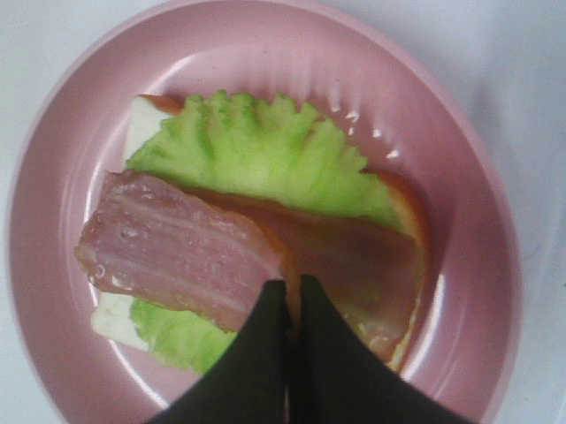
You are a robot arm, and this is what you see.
Operator: Work out how far the spot at pixel column 548, row 292 is from the camera's viewpoint. Round it.
Robot: About 16 cm
Operator: does the spot at pixel column 69, row 120 exceed 27 cm in distance from the camera
Robot: No
Operator: Say the depth of the spot at pixel column 127, row 239. Round it.
Robot: About 16 cm
Operator: Need depth of the spot at pixel column 181, row 20 from the camera. Round it.
Robot: About 17 cm
Operator: The spot at pixel column 79, row 324 or the spot at pixel column 385, row 158, which one's closer?
Robot: The spot at pixel column 385, row 158
Operator: Q: distance between the spot at pixel column 79, row 324 and the spot at pixel column 69, row 120? Round it.
Robot: About 9 cm
Operator: Compute the depth of the spot at pixel column 125, row 262 in camera coordinates. Round it.
Robot: About 16 cm
Operator: What's the 3D distance the spot at pixel column 181, row 20 to the spot at pixel column 125, row 262? Round it.
Robot: About 9 cm
